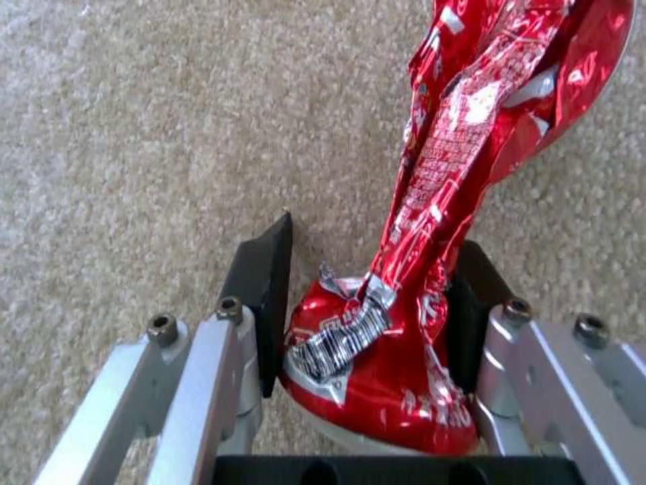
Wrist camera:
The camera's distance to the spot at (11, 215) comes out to 0.14 m.
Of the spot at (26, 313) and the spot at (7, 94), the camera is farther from the spot at (7, 94).
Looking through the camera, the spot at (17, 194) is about 0.14 m away.
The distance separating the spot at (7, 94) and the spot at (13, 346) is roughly 0.09 m.
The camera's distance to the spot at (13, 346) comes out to 0.13 m.
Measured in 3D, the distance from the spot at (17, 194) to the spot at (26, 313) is 0.04 m.
